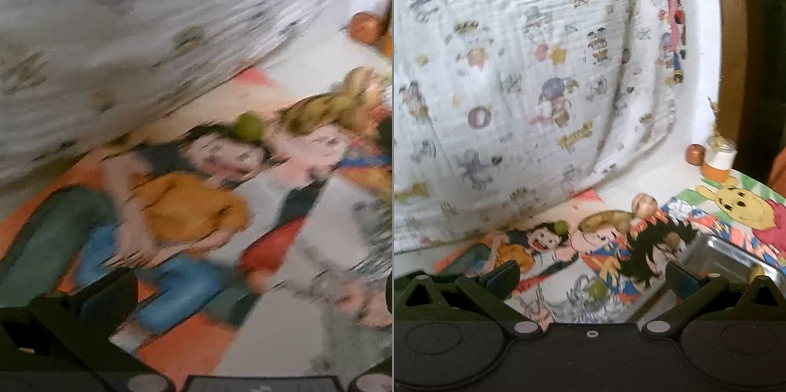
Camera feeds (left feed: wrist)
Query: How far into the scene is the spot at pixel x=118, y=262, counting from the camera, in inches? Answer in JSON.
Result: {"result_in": 8.8}
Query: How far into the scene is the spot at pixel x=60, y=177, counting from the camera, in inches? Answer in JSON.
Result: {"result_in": 10.1}
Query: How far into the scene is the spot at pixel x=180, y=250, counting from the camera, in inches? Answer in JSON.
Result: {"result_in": 9.2}
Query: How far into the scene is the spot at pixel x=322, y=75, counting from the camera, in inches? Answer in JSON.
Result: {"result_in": 18.7}
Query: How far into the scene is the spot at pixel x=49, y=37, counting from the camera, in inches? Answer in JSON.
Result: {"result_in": 7.2}
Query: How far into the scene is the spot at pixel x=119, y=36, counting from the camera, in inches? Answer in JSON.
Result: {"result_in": 8.6}
